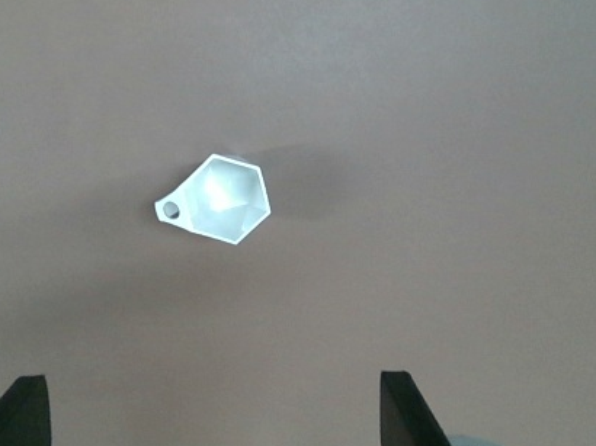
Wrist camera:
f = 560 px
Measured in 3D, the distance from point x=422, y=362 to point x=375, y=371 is 5.4 cm.
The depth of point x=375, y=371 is 67.1 cm.
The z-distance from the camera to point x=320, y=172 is 61.7 cm.
